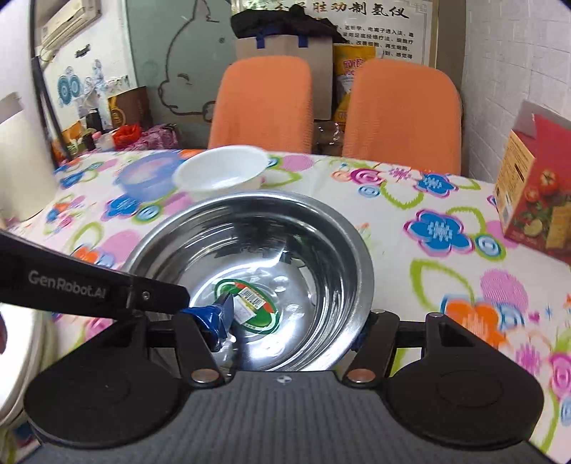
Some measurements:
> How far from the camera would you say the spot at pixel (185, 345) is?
About 69 millimetres.
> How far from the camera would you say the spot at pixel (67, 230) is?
About 306 millimetres.
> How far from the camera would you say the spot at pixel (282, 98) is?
About 740 millimetres.
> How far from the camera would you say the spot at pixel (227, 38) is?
About 1096 millimetres.
